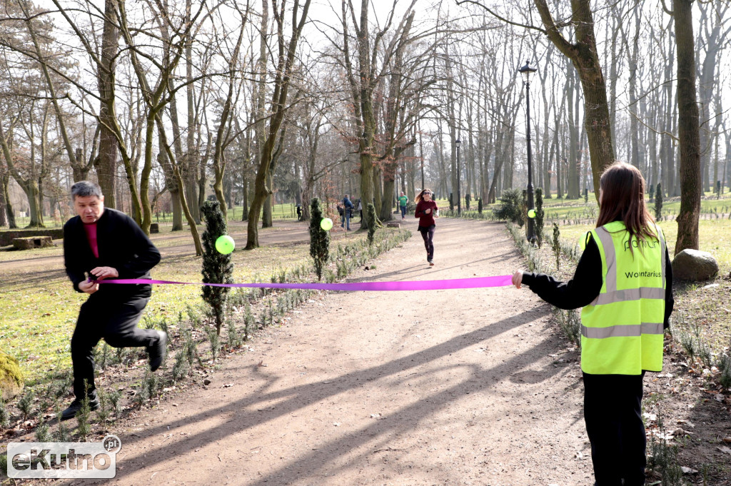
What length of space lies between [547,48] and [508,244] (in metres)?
25.4

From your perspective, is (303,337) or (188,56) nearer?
(303,337)

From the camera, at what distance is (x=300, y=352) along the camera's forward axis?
594 cm

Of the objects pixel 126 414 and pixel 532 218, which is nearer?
pixel 126 414

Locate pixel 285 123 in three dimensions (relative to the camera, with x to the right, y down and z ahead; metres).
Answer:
(-3.63, -5.42, 22.12)

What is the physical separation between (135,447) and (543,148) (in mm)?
52337

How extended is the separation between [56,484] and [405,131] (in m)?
25.2

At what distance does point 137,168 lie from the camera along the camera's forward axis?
79.1 feet

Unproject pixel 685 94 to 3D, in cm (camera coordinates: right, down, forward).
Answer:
(538, -249, 823)

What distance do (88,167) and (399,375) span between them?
20639 millimetres

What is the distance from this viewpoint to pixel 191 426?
13.4 ft

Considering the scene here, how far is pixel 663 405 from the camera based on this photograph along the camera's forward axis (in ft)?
13.2

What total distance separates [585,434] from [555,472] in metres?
0.61

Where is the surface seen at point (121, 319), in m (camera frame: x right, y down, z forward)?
(-1.96, 0.61, 3.94)

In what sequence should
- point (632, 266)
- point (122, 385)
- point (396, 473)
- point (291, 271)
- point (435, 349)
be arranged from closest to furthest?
point (632, 266), point (396, 473), point (122, 385), point (435, 349), point (291, 271)

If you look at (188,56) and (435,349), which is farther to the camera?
(188,56)

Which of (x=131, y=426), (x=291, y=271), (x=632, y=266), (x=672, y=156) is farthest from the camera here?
(x=672, y=156)

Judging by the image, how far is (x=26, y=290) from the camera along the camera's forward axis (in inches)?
429

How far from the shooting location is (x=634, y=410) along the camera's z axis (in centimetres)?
255

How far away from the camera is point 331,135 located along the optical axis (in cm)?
4503

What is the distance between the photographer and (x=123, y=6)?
10805mm

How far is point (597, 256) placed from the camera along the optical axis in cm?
250

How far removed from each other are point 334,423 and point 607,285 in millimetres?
2488
